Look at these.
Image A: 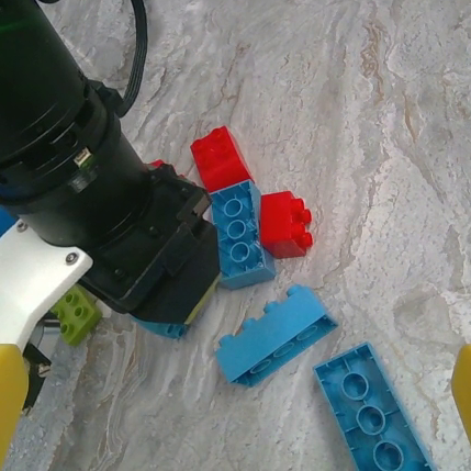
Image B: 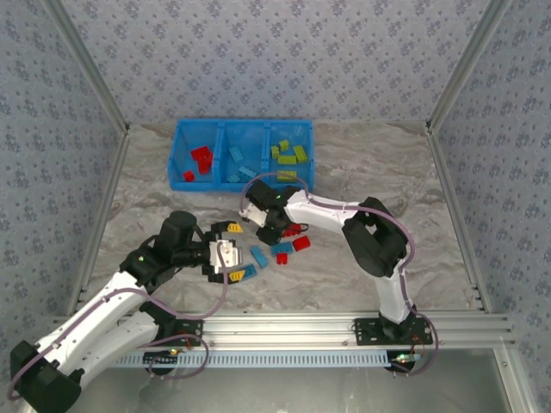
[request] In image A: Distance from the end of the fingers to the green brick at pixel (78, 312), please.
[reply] Around 25.5 cm
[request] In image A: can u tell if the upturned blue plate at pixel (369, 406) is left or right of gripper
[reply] Right
